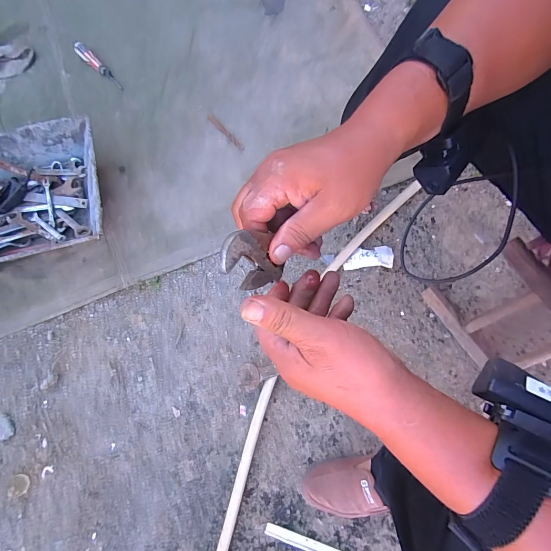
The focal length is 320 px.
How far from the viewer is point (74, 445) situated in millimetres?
664

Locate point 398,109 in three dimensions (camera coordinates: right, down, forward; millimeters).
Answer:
(90, -122, 239)

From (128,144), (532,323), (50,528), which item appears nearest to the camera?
(50,528)

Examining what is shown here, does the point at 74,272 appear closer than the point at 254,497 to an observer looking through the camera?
No

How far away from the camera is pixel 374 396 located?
0.696ft

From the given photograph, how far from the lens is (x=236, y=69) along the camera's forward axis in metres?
0.856

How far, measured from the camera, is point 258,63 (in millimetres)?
871

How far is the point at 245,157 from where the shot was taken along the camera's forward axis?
31.52 inches

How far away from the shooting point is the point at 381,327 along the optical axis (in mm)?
708

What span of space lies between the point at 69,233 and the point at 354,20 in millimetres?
939

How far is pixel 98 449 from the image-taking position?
26.10 inches

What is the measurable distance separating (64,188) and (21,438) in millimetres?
552

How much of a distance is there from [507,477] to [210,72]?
97.7cm

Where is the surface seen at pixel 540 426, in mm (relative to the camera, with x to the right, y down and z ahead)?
(176, 101, 214)

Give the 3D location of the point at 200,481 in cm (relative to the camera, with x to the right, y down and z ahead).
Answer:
(-15.3, 42.2, 65.1)

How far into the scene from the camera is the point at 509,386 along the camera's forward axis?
0.228 m

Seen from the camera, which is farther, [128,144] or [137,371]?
[128,144]

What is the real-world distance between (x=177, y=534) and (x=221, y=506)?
96mm

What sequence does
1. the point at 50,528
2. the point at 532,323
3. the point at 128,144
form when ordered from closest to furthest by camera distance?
the point at 50,528 < the point at 532,323 < the point at 128,144

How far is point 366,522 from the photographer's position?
0.633m

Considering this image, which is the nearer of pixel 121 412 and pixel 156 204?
pixel 121 412

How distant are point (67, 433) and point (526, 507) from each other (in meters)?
0.787

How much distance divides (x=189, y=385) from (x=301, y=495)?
0.319 m
